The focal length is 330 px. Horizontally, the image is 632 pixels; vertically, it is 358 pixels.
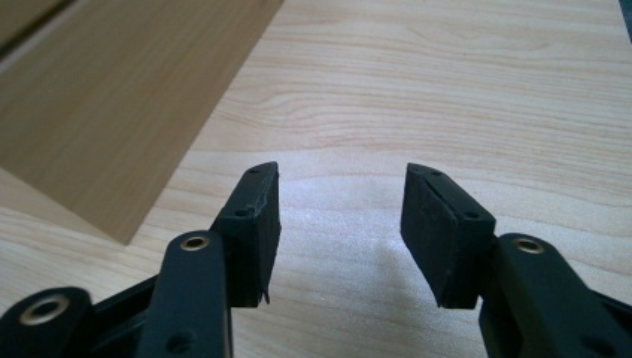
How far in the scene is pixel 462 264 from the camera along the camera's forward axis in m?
0.073

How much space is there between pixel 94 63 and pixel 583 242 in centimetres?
18.0

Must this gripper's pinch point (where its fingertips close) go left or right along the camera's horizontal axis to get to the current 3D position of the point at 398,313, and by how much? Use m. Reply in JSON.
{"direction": "right", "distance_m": 0.020}

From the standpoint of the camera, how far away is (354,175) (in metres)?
0.142

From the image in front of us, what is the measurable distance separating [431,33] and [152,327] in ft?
0.657

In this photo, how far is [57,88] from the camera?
0.094m

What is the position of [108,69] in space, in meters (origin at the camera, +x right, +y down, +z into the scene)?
(-0.070, -0.037, 0.108)

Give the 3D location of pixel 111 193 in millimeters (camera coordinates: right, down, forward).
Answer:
(-76, 5, 119)

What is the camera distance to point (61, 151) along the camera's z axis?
99 mm

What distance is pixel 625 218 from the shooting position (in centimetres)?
12.1

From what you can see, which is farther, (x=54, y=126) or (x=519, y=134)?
(x=519, y=134)

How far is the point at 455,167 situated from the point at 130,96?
13.3 centimetres

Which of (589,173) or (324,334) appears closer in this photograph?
(324,334)

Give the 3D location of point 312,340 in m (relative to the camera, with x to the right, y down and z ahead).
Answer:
(-0.001, 0.054, 0.108)

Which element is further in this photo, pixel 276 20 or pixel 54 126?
pixel 276 20

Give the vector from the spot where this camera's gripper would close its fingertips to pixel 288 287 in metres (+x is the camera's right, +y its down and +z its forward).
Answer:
(-0.019, 0.033, 0.006)

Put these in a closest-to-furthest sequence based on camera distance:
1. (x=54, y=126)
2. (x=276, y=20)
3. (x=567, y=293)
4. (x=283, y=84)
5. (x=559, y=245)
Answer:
1. (x=567, y=293)
2. (x=54, y=126)
3. (x=559, y=245)
4. (x=283, y=84)
5. (x=276, y=20)

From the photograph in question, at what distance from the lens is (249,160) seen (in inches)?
5.95

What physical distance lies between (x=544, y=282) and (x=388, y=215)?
0.075m

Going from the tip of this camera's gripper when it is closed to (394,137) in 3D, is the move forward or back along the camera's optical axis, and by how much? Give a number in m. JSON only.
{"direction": "forward", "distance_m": 0.038}

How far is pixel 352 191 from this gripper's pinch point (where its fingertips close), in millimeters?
26

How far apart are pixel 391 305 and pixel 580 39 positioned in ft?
0.589

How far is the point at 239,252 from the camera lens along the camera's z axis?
0.074m

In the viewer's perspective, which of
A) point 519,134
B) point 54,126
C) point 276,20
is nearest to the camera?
point 54,126

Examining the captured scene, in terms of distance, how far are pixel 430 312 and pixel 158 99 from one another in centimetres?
13.2

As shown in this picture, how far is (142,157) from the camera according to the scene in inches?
5.14

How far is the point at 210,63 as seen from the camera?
0.529 feet
